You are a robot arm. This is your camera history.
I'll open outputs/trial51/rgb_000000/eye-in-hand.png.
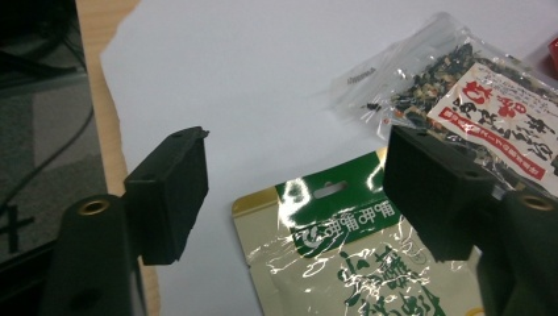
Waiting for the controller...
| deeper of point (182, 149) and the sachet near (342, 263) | the sachet near (342, 263) |
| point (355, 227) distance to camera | 17.7 cm |
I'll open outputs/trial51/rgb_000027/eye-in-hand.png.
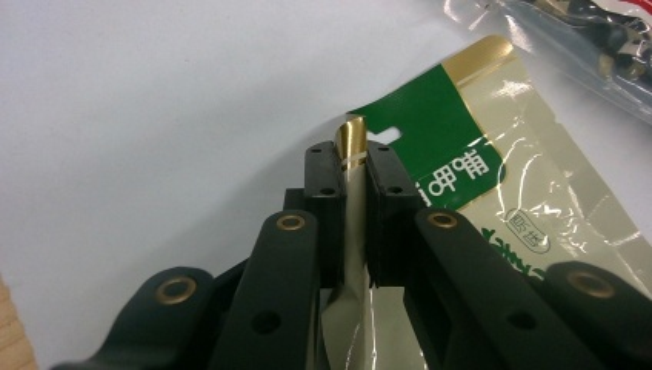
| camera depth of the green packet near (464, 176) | 10.4 cm |
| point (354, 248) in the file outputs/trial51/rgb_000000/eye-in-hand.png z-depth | 17.1 cm |
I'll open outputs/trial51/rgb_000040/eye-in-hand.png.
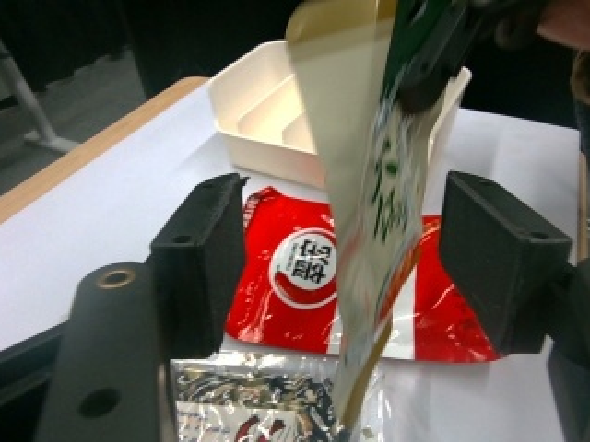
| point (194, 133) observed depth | 51.3 cm |
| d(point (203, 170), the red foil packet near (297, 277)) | 19.3 cm |
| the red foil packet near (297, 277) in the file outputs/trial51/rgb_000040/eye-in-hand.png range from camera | 32.5 cm |
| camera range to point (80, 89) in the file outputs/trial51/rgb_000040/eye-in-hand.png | 223.0 cm |
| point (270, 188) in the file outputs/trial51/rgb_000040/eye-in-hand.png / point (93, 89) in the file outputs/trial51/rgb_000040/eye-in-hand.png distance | 223.1 cm |
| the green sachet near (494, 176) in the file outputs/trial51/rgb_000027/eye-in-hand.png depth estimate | 10.5 cm |
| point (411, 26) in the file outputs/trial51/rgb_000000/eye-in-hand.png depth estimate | 31.1 cm |
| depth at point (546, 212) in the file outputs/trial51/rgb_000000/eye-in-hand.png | 6.6 cm |
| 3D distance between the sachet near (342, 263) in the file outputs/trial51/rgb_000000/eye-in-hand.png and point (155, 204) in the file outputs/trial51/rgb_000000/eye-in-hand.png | 12.5 cm |
